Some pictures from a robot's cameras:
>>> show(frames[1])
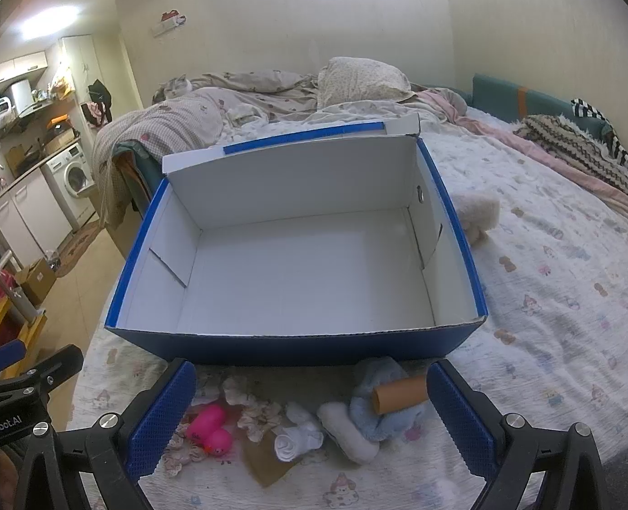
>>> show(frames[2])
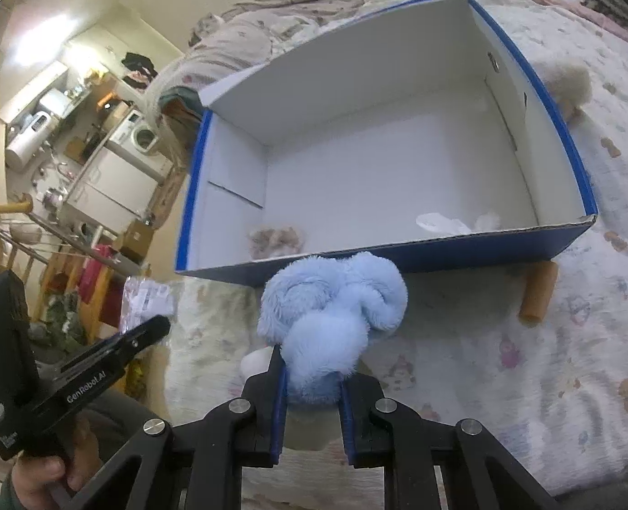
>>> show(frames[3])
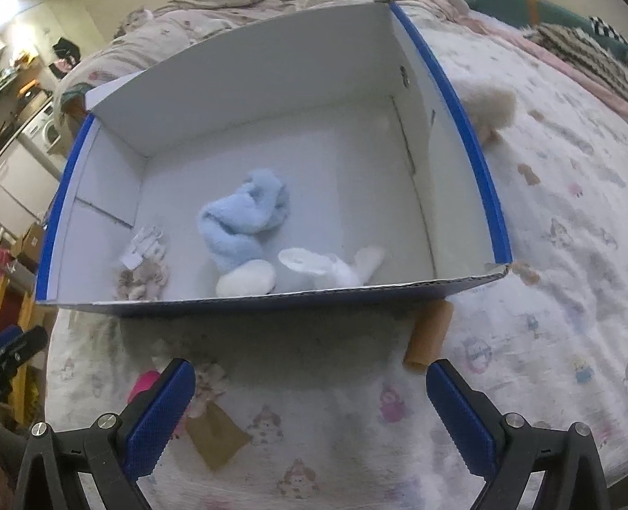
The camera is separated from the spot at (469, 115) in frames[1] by 1043 millimetres.
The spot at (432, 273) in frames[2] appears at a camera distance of 233 millimetres.
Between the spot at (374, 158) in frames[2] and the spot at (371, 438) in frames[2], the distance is 290 millimetres.
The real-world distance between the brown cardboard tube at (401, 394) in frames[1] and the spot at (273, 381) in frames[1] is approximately 141 millimetres.
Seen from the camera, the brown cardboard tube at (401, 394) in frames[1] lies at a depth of 186 millimetres.
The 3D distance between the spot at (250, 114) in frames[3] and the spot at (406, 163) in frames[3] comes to 180 millimetres.
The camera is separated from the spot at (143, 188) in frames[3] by 314 millimetres.
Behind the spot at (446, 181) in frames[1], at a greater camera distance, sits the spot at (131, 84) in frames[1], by 2151 millimetres.
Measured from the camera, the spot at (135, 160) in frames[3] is 304 millimetres away.
